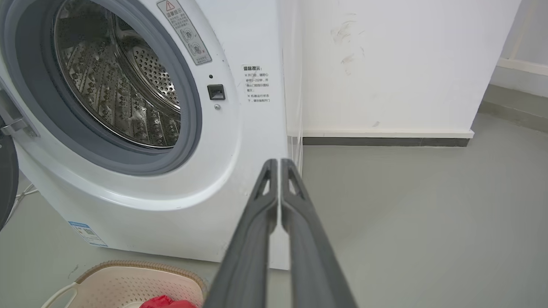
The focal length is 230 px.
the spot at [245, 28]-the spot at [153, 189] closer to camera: the spot at [245, 28]
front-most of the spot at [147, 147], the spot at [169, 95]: the spot at [147, 147]
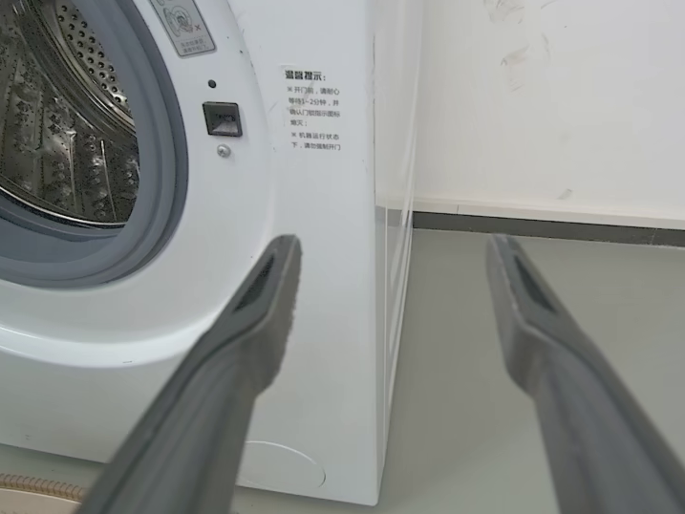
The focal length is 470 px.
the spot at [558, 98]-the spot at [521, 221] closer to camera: the spot at [558, 98]
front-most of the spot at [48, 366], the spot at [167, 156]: the spot at [167, 156]
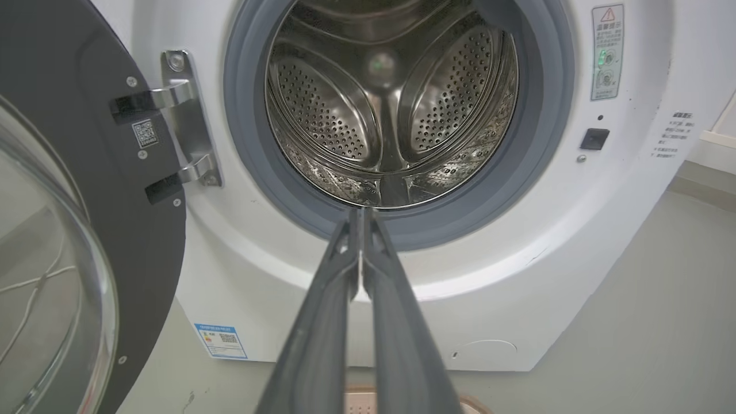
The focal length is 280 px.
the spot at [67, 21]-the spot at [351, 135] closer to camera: the spot at [67, 21]
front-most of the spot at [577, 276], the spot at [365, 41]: the spot at [577, 276]
